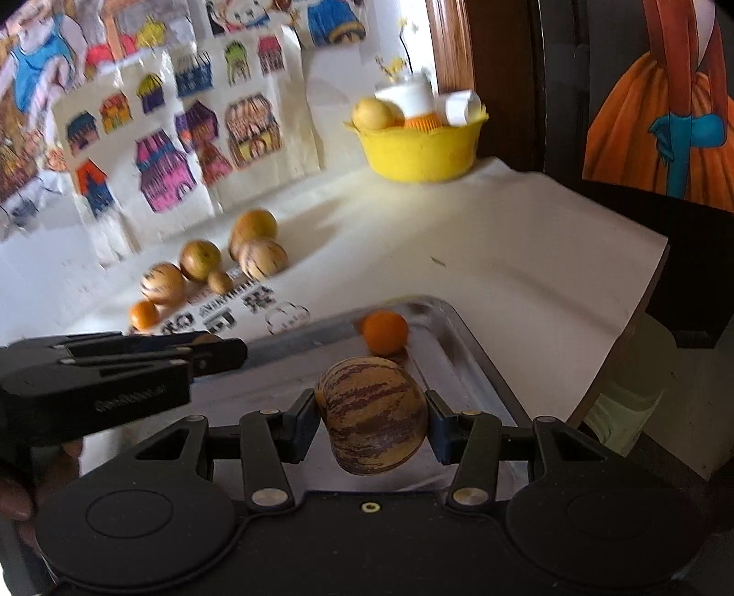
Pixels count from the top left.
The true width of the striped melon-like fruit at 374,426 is 3.7 cm.
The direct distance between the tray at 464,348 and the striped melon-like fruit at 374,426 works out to 14.4 cm.
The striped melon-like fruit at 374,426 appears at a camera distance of 11.1 cm.
